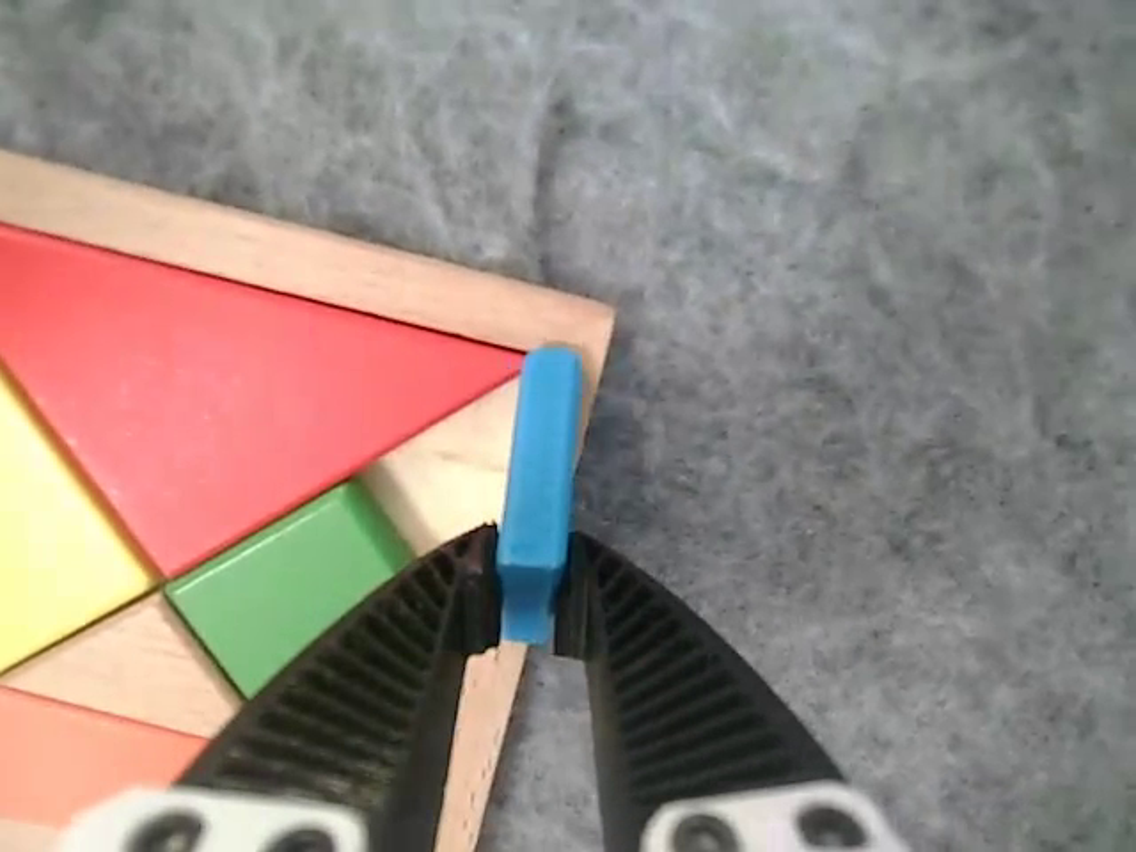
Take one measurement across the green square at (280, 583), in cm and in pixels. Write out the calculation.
Real span ≈ 3.8 cm
Opposite edges: (202, 645), (377, 508)
Span in pixels = sqrt((377 - 202)^2 + (645 - 508)^2) = 222 px
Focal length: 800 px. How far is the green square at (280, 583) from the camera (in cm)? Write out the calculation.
Depth = focal length * real span / span in pixels = 800 * 3.8 / 222 = 13.7 cm
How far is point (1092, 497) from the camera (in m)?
0.141
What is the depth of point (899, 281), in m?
0.132
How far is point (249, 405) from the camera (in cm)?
12.7
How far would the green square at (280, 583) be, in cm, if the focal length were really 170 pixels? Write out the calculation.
Depth = focal length * real span / span in pixels = 170 * 3.8 / 222 = 2.9 cm
